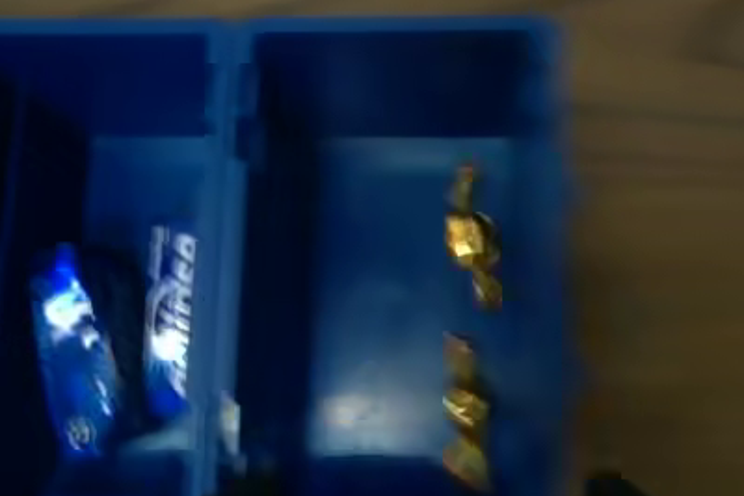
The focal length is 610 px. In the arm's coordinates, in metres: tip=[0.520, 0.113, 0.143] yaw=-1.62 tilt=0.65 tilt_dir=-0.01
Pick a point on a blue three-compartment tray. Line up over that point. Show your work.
Blue three-compartment tray: pixel (47, 132)
Spot straight below the gripper: (451, 415)
Gap right in the image ≈ -0.161 m
Gap up in the image ≈ 0.105 m
Image right, in the arm's axes = (cos(yaw), sin(yaw)) = (cos(-1.62), sin(-1.62)) = (-0.049, -0.999)
Image up, in the arm's axes = (-sin(yaw), cos(yaw)) = (0.999, -0.049)
Move = gap right × image right + gap up × image up = -0.161 × (-0.049, -0.999) + 0.105 × (0.999, -0.049) = (0.113, 0.156) m
Target = tip + move = (0.520, 0.113) + (0.113, 0.156) = (0.633, 0.269) m
Length of the move = √(0.113² + 0.156²) = 0.193 m
Lined up before the move (within 0.02 m)? 0.193 ≥ 0.02, so no
